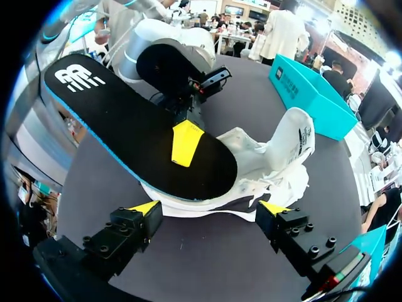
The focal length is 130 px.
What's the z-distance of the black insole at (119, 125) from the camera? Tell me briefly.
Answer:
79 millimetres or so.
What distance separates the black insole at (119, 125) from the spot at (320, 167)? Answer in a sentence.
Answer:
That's roughly 437 millimetres.
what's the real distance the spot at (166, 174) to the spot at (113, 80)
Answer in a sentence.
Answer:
They're about 98 millimetres apart.
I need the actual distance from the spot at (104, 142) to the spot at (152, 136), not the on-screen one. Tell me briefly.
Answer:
Looks like 43 millimetres.
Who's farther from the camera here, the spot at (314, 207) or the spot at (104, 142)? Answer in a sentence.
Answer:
The spot at (314, 207) sits farther back.
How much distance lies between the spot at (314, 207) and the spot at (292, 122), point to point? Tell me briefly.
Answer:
Straight line: 241 millimetres.
